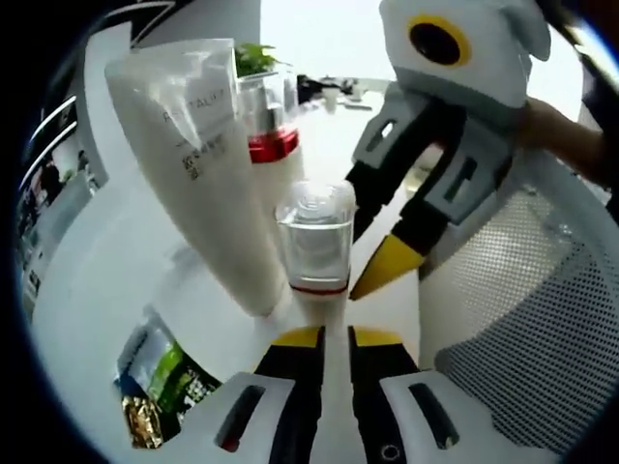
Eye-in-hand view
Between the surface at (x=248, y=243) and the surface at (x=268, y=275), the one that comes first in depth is the surface at (x=248, y=243).
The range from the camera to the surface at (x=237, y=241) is 82 mm.
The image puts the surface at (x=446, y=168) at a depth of 86 mm.
